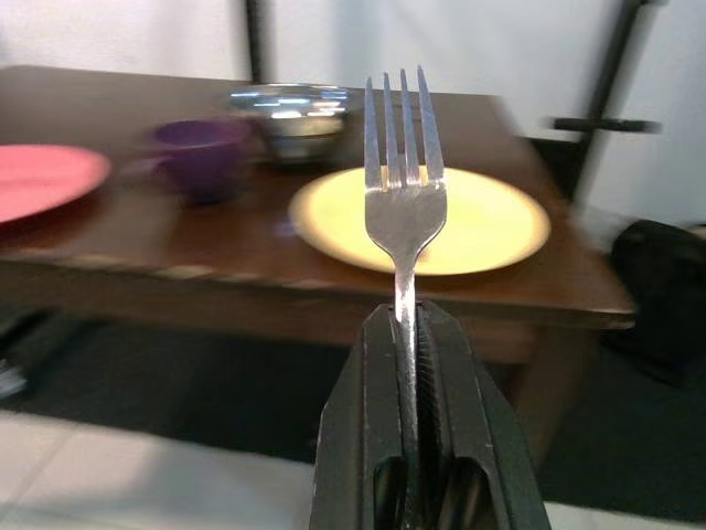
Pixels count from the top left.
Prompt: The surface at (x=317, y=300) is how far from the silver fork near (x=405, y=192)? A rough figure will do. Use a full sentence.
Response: As the crow flies, the silver fork near (x=405, y=192) to the surface at (x=317, y=300) is 23 centimetres.

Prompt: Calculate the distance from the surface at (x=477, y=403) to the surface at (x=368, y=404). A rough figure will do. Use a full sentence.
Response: A straight line from the surface at (x=477, y=403) to the surface at (x=368, y=404) would be 2 centimetres long.

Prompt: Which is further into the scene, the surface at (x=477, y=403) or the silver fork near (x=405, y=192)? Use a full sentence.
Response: Of the surface at (x=477, y=403) and the silver fork near (x=405, y=192), the one sitting further away is the silver fork near (x=405, y=192).

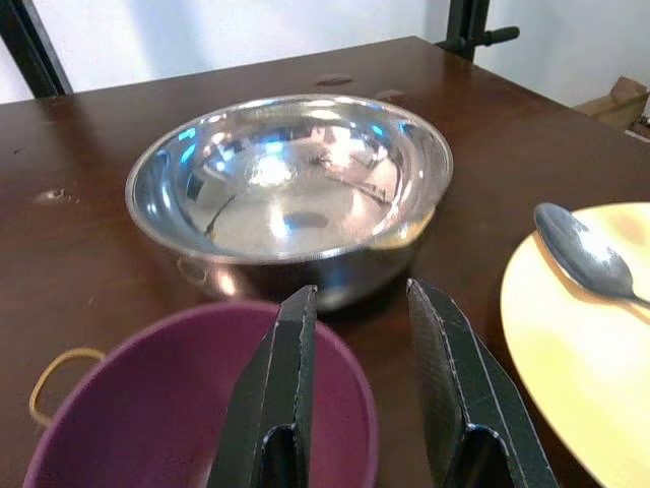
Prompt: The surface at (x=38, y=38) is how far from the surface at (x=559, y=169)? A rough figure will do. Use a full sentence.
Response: As the crow flies, the surface at (x=559, y=169) to the surface at (x=38, y=38) is 82 centimetres.

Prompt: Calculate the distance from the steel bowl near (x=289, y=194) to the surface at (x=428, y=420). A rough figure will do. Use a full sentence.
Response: A straight line from the steel bowl near (x=289, y=194) to the surface at (x=428, y=420) would be 23 centimetres long.

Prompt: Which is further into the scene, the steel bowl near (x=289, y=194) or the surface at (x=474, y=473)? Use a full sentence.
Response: Of the steel bowl near (x=289, y=194) and the surface at (x=474, y=473), the one sitting further away is the steel bowl near (x=289, y=194).

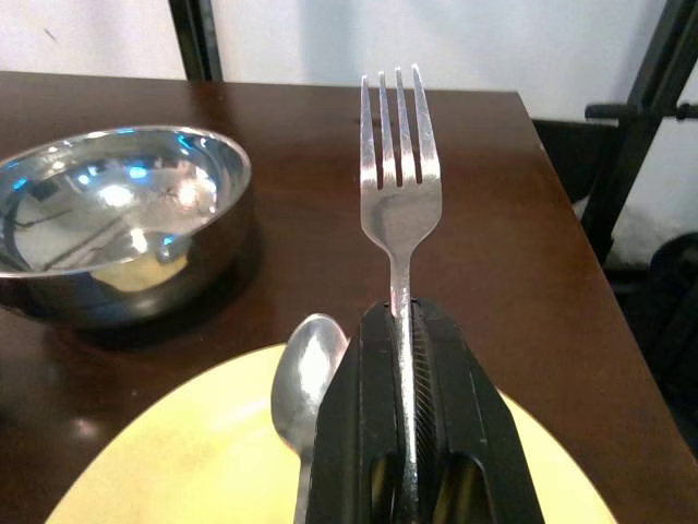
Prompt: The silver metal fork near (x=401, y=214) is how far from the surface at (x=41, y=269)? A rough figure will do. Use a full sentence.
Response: As the crow flies, the surface at (x=41, y=269) to the silver metal fork near (x=401, y=214) is 24 centimetres.

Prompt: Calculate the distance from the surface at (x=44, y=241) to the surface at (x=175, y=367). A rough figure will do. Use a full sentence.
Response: A straight line from the surface at (x=44, y=241) to the surface at (x=175, y=367) would be 12 centimetres long.

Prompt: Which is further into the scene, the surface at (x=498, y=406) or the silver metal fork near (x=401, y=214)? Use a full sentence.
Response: Of the surface at (x=498, y=406) and the silver metal fork near (x=401, y=214), the one sitting further away is the silver metal fork near (x=401, y=214).

